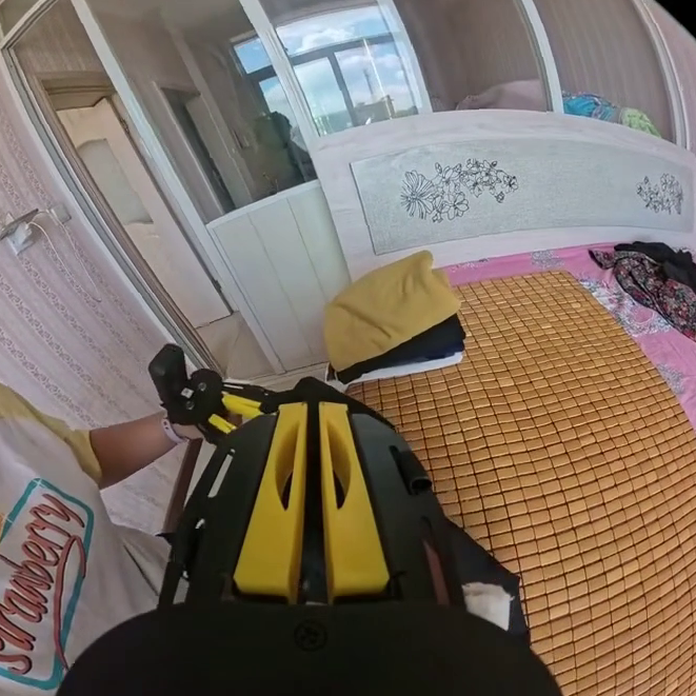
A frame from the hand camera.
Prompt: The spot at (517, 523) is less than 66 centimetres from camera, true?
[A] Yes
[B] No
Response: A

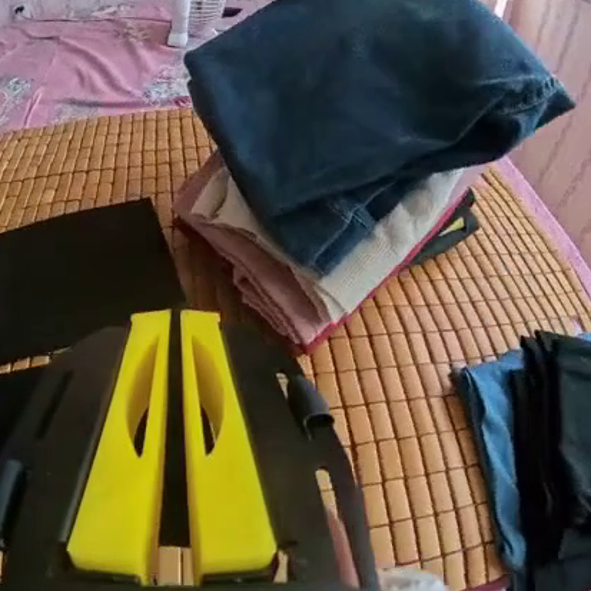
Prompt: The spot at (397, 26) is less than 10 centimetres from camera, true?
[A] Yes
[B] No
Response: B

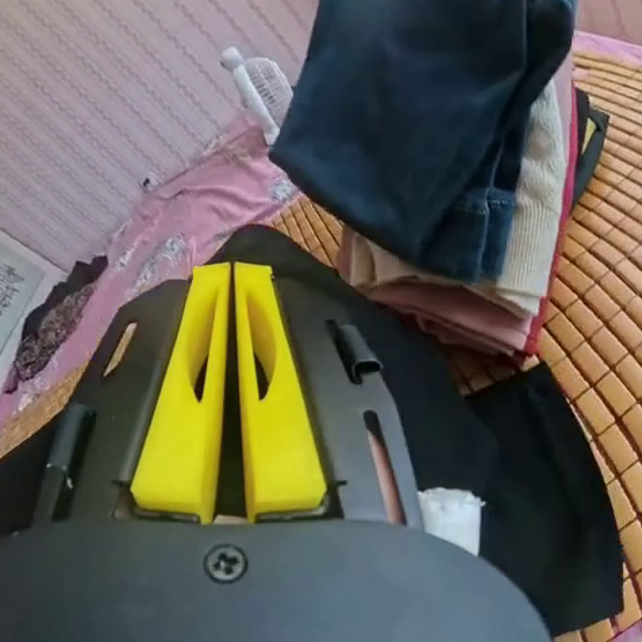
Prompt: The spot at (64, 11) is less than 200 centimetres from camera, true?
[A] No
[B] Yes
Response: B

